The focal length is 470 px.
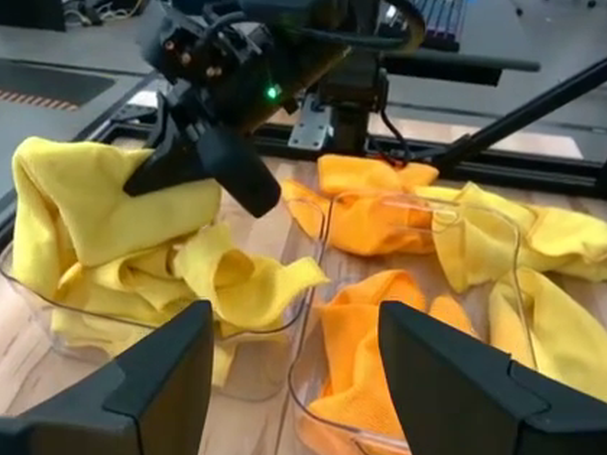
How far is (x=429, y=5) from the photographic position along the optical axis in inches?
42.98

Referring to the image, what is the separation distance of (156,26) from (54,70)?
3465 mm

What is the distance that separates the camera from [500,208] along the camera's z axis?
544 mm

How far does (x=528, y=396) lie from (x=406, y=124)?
30.22 inches

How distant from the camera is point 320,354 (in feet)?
1.424

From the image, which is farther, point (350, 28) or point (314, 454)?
point (314, 454)

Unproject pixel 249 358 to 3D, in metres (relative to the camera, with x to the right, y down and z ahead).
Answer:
(-0.051, 0.121, 0.426)

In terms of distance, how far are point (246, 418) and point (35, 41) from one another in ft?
13.805

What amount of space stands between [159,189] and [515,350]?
1.069ft

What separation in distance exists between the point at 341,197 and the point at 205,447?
1.090 feet

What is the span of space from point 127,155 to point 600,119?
3.275 metres

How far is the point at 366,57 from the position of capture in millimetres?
604

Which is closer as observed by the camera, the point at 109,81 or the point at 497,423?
the point at 497,423

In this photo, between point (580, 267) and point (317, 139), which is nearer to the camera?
point (580, 267)

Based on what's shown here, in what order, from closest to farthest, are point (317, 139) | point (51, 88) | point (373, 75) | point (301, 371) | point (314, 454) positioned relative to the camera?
point (314, 454)
point (301, 371)
point (373, 75)
point (317, 139)
point (51, 88)

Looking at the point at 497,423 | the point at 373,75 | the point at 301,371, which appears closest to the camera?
the point at 497,423

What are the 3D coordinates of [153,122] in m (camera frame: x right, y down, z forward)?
(-0.250, -0.175, 0.760)

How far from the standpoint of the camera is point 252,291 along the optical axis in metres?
0.385

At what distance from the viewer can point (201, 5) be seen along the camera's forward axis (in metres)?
0.967

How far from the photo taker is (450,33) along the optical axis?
92.5 cm

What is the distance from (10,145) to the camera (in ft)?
7.722

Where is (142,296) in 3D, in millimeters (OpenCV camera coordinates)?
(-136, 59, 382)

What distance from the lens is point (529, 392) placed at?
67 millimetres
